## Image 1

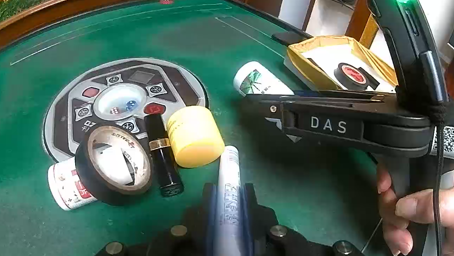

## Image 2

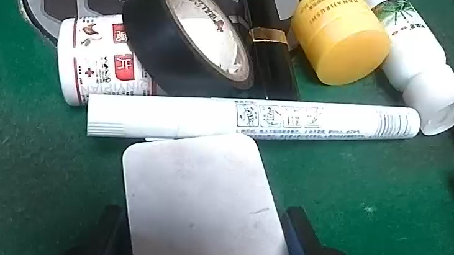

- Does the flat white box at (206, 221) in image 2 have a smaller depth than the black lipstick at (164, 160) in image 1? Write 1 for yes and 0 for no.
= 1
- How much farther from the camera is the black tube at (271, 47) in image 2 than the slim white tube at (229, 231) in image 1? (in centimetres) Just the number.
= 6.7
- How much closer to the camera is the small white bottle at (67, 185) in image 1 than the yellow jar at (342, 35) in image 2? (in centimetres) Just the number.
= 4.2
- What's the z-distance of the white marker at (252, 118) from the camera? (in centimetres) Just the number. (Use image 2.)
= 12.7
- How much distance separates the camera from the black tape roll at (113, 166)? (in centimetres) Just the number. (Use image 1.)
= 12.5
